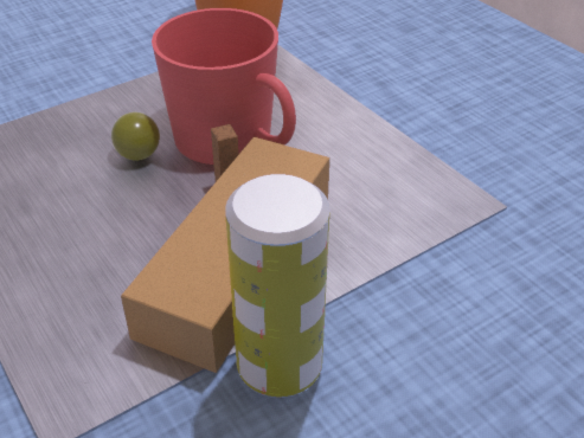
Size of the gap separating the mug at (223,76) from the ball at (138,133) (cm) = 1
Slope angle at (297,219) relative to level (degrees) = 0
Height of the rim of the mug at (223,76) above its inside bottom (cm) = 9
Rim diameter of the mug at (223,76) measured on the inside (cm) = 9
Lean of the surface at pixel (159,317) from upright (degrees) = 0
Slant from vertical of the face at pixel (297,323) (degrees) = 0
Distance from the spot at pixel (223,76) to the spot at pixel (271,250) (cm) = 23
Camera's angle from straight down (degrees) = 48
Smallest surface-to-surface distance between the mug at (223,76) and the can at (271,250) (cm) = 16
